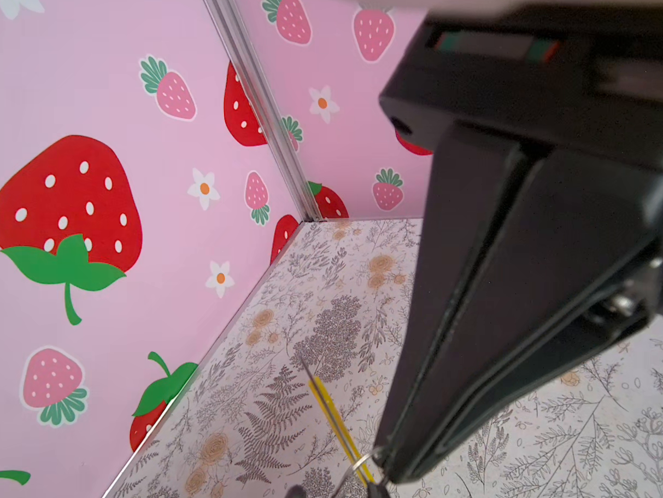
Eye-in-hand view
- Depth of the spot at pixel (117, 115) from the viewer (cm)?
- 54.0 cm
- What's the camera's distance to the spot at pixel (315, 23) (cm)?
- 63.3 cm
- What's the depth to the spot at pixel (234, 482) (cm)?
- 41.8 cm
